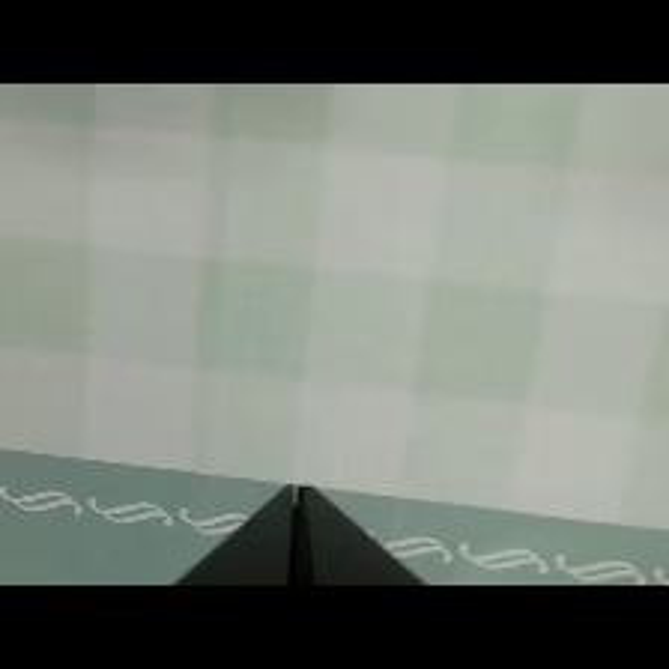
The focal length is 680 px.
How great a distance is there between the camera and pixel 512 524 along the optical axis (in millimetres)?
275

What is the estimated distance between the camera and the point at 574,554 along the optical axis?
27.5 centimetres

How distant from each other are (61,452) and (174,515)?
54 millimetres

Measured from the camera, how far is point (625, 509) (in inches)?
10.77

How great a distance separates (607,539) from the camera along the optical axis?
273 mm

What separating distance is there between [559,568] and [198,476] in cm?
15.1

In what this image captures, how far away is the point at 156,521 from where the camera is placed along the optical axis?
28.7 cm

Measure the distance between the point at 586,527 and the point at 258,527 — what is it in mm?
171

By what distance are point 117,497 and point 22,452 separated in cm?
4.4

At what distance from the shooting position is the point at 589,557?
275 mm

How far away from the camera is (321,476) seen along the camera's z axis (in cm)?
28.0

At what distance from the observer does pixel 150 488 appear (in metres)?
0.285

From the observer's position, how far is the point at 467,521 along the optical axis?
10.89 inches

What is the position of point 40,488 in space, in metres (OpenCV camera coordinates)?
(-0.106, 0.049, 0.289)

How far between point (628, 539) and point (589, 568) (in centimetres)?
1.9

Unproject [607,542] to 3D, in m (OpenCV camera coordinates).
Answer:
(0.126, 0.068, 0.274)

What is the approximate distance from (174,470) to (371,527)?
8.4cm

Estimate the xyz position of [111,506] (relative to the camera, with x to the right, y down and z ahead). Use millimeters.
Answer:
(-75, 57, 288)
